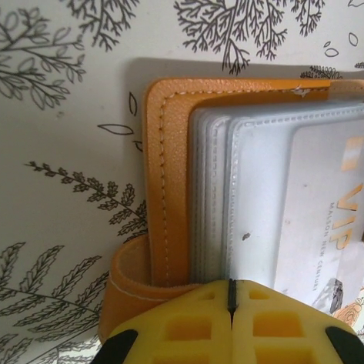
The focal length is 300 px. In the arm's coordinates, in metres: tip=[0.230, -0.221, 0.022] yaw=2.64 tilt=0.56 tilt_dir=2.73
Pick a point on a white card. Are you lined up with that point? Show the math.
White card: pixel (338, 209)
Spot straight below the gripper: (212, 274)
Offset right in the picture ≈ 0.044 m
Offset up in the picture ≈ 0.018 m
Picture right, in the arm's axes = (cos(yaw), sin(yaw)) = (cos(2.64), sin(2.64)) = (-0.877, 0.481)
Picture up, in the arm's axes = (-sin(yaw), cos(yaw)) = (-0.481, -0.877)
Move = offset right × picture right + offset up × picture up = 0.044 × (-0.877, 0.481) + 0.018 × (-0.481, -0.877) = (-0.047, 0.005) m
Goal = tip + move = (0.230, -0.221) + (-0.047, 0.005) = (0.183, -0.216) m
Length of the move = √((-0.047)² + 0.005²) = 0.047 m
Lined up (within 0.02 m)? 0.047 ≥ 0.02, so no
